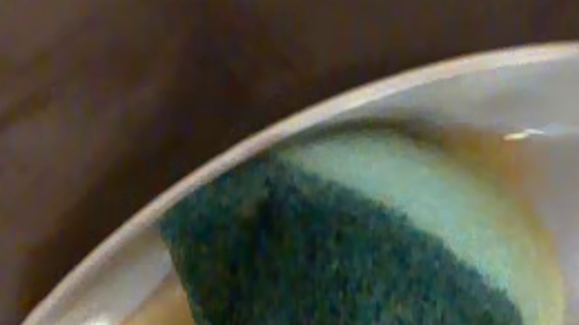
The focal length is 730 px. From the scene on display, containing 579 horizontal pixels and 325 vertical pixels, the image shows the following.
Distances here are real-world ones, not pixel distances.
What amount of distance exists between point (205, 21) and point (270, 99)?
1.4cm

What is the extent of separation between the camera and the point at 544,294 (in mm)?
106

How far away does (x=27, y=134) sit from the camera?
10.2 centimetres

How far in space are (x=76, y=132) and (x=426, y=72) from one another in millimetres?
50

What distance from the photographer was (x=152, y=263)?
10.0 centimetres

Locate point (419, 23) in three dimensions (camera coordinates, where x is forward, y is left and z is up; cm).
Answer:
(10.7, -1.9, 2.1)

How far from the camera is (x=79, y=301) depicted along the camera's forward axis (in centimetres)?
10.2

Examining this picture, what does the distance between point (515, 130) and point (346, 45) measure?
0.091 ft

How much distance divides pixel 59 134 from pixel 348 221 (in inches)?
1.70

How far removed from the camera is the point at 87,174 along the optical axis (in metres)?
0.10

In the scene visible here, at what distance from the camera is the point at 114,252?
0.330 feet

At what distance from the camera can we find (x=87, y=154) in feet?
0.34

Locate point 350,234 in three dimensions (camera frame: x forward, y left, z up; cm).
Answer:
(8.9, -0.7, -0.9)

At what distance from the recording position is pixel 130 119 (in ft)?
0.34

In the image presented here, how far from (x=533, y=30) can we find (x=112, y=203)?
6.8cm

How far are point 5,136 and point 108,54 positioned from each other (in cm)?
1.8

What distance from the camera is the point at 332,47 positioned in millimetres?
106

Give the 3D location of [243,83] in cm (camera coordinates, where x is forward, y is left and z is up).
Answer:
(10.5, 0.7, 1.1)
